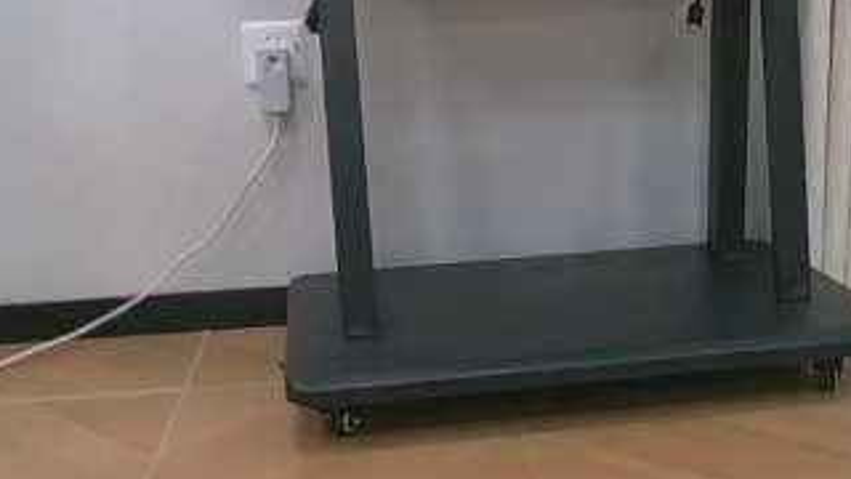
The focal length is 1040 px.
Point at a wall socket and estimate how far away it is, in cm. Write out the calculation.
Position in the image: (272, 46)
Edge pixels: (273, 22), (273, 113)
Size in pixels = 113 - 22 = 91 px
Real size ≈ 12.5 cm
Distance from the camera = focal length · real size / size in pixels = 1040 · 12.5 / 91 = 142.9 cm
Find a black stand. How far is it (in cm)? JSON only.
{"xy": [400, 333], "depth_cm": 122.5}
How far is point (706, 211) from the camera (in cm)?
156.9
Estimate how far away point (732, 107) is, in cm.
140.6
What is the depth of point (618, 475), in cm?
104.4
